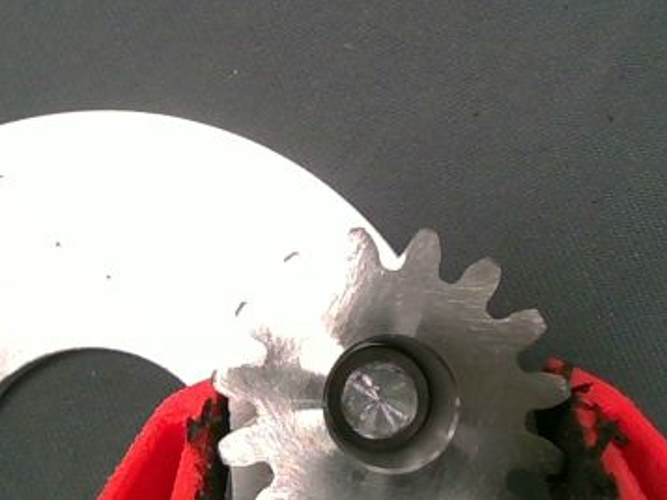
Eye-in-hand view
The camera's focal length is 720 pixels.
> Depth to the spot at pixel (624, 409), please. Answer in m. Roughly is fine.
0.08
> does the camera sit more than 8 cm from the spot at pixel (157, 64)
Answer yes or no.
Yes
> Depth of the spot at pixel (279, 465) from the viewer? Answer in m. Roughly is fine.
0.08
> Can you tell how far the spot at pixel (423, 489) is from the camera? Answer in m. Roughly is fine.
0.08
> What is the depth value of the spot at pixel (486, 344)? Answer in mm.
84
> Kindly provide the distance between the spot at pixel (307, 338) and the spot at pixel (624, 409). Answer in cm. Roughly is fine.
4
